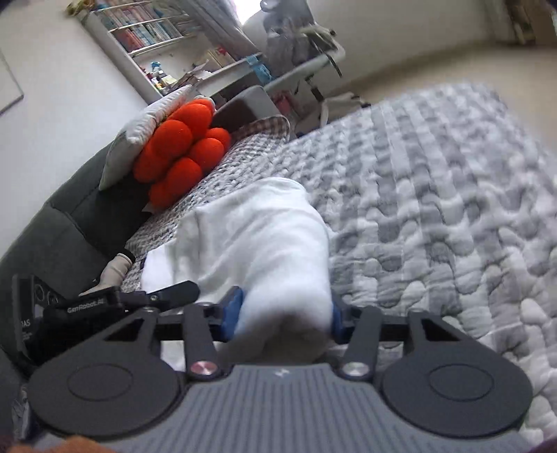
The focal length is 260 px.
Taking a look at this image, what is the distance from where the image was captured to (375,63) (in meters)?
1.715

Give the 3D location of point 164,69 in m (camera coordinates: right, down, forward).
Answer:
(-0.797, -1.123, 1.412)

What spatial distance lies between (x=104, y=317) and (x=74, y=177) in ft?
3.614

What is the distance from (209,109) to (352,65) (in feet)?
5.401

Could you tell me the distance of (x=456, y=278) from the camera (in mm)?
119

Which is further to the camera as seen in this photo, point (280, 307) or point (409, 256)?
point (409, 256)

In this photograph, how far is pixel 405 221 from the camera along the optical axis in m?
0.171

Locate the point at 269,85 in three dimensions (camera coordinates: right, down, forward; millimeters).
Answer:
(-60, -881, 1391)

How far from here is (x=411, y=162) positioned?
21.2cm

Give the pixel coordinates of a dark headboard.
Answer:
(52, 223)

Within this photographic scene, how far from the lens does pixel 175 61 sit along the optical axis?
160.3cm

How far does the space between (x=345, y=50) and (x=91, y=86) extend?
1.894m

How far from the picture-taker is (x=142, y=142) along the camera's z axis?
683 mm

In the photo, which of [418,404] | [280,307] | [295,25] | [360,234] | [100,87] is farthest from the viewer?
[295,25]

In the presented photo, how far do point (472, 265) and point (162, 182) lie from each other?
82.9 cm

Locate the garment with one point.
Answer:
(258,237)

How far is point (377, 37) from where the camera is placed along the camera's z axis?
60.43 inches

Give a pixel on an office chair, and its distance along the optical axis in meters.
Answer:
[299, 45], 1.275 meters

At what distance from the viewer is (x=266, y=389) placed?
5.0 centimetres
